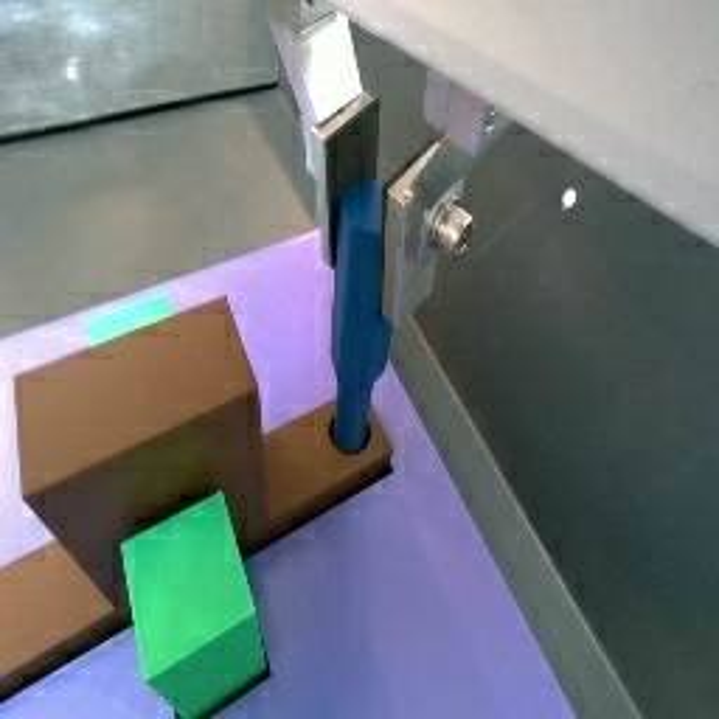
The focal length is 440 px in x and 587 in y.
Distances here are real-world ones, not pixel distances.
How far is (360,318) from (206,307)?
50 millimetres

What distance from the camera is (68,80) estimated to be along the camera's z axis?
1.258 ft

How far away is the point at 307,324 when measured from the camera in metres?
0.240

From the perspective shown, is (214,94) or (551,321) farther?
(214,94)

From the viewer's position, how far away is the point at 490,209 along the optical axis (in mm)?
263

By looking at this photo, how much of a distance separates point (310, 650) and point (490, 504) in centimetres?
13.8

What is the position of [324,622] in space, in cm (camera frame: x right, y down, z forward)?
(-1.1, 7.7, 16.9)

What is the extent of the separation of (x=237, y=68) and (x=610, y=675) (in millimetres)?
473

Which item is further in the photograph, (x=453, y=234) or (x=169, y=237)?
(x=169, y=237)

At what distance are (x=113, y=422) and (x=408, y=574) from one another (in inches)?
4.81

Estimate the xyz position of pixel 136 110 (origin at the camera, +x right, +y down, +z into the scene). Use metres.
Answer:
(-0.202, -0.175, 0.407)

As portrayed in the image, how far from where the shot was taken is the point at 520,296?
25.1 centimetres

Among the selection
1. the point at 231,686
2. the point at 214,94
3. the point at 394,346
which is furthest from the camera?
the point at 214,94

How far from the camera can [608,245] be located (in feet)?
0.688

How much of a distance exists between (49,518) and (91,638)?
6.6 cm

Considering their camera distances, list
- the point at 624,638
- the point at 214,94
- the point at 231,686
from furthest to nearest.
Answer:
1. the point at 214,94
2. the point at 624,638
3. the point at 231,686

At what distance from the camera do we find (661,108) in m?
0.057

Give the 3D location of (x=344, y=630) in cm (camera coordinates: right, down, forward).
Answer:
(-0.3, 7.9, 16.9)

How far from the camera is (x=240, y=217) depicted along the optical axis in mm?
355

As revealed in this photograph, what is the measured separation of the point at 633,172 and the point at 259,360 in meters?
0.186

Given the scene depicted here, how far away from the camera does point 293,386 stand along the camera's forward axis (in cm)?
22.0

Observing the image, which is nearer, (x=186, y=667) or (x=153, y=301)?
(x=186, y=667)

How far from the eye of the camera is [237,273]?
0.829ft
